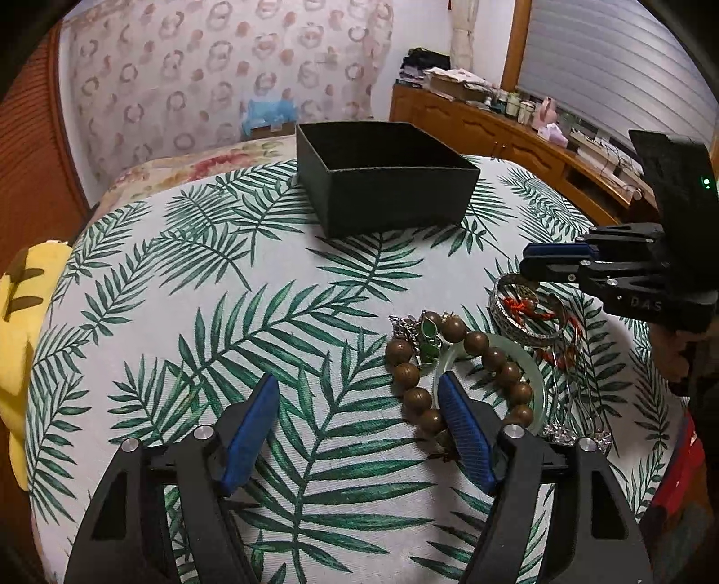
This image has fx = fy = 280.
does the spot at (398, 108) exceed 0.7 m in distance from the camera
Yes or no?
yes
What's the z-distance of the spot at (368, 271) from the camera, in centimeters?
18.4 cm, roughly.
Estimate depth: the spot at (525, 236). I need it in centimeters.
About 23.9 cm.
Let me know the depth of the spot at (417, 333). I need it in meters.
Maybe 0.143 m.
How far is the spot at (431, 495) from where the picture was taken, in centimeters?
The spot at (431, 495) sits about 10.1 cm away.
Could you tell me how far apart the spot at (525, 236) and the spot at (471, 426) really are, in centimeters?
Somewhere around 23.4 cm.
